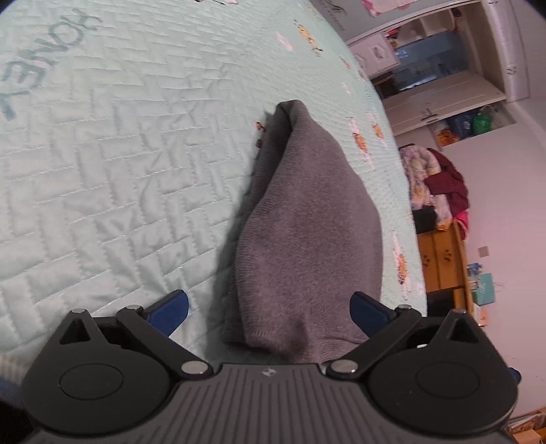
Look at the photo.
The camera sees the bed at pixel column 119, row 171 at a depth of 11.9 cm.
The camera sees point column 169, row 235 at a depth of 13.6 cm.
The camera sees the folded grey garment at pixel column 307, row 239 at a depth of 18.0 cm.
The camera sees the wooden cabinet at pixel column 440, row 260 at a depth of 129.8 cm.
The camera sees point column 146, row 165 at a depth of 13.3 cm.
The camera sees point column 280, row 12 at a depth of 44.6 cm.
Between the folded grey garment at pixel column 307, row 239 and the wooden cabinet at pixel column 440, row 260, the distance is 151.7 cm.
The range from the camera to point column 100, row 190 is 10.9 cm.
